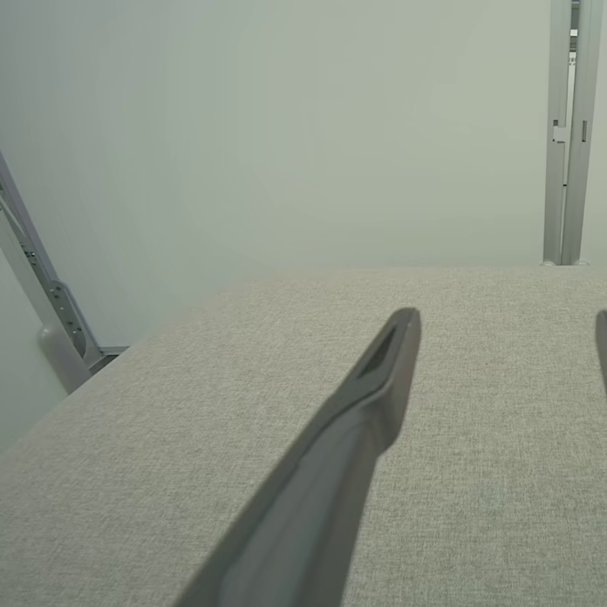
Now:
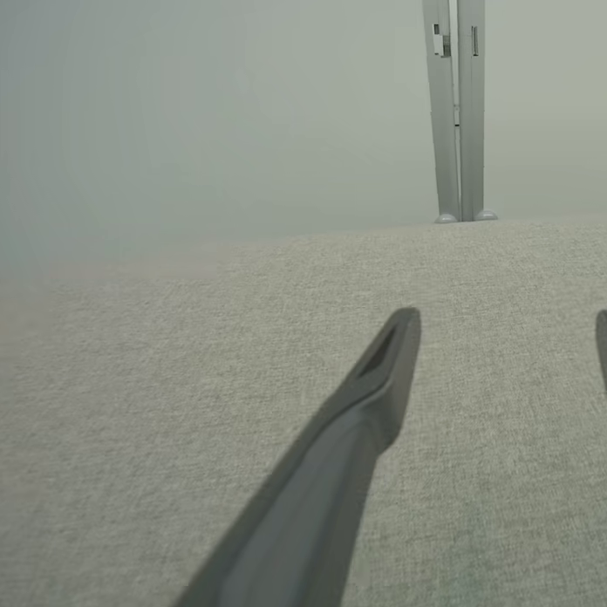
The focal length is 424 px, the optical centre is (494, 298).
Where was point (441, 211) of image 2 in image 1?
[544, 259]
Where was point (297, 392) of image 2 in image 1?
[480, 347]
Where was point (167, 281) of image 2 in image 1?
[386, 285]
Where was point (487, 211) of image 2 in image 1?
[582, 260]
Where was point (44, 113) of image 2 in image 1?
[277, 169]
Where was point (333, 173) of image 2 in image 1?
[465, 223]
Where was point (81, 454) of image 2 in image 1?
hidden
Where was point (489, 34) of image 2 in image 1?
[596, 126]
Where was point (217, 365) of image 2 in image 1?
[432, 330]
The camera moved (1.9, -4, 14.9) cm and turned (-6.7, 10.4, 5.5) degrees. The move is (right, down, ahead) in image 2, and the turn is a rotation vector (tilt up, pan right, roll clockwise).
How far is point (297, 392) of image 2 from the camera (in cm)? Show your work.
Match in image 1: (480, 347)
Lens distortion: small
Corrected for the turn = (480, 347) rotated by (6.7, -10.4, -5.5) degrees = (405, 303)
Disparity in x = 405 - 297 = 108 px
Pixels from centre = 405 - 494 = -89 px
Depth = (focal length · move right - pixels from centre · move ahead) / disparity = (424 · 1.9 - (-89) · 14.9) / 108 = (805.6 - (-1326.1)) / 108 = 2131.7 / 108 = 19.7 cm
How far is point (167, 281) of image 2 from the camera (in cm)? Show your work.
Match in image 1: (386, 285)
Lens distortion: too large to triangulate
Estimated depth ≈ 28.0 cm
